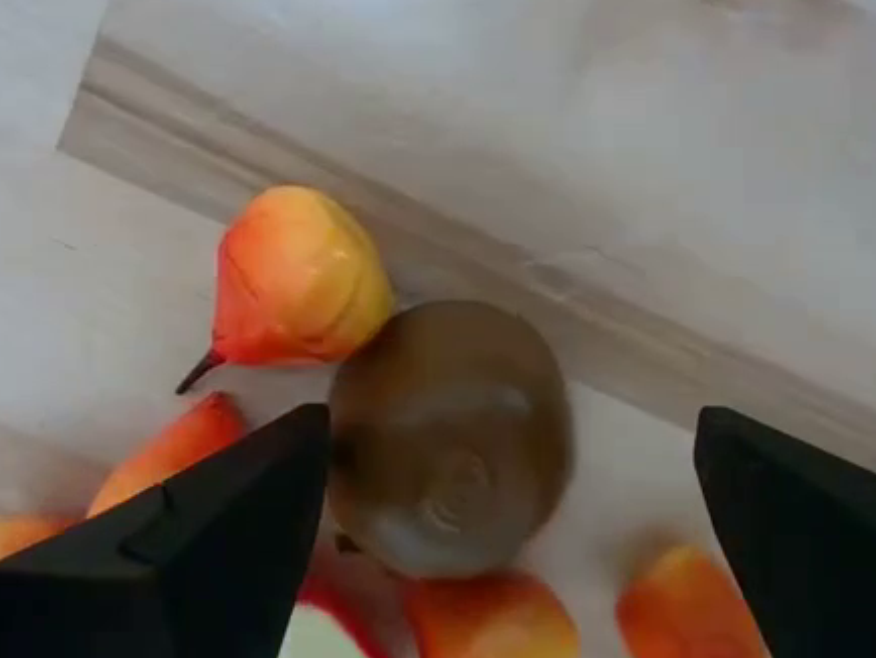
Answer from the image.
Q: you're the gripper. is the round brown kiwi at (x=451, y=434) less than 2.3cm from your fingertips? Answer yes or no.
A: Yes
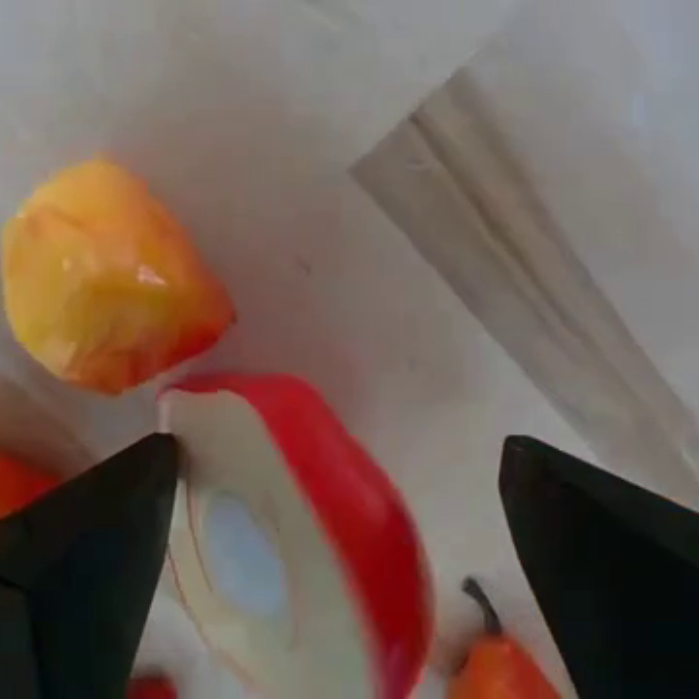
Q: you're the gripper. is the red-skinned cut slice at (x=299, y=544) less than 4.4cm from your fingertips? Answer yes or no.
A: Yes
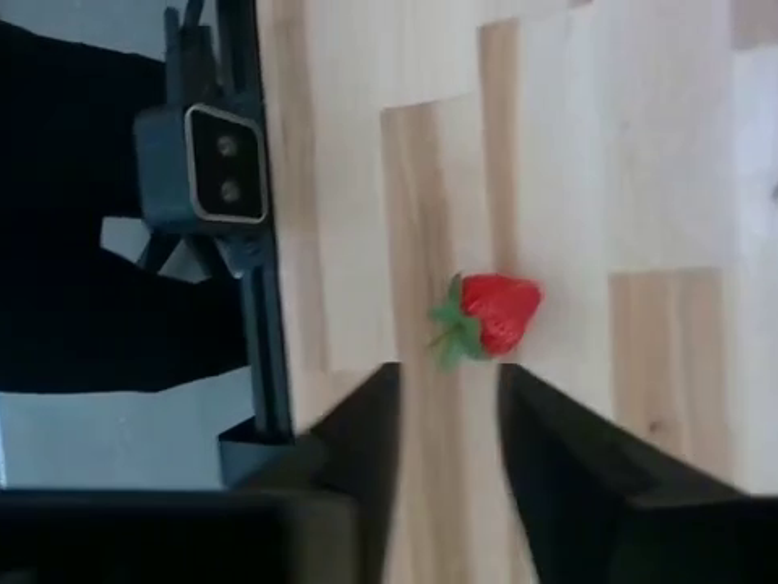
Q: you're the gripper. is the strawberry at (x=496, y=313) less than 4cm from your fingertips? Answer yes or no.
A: No
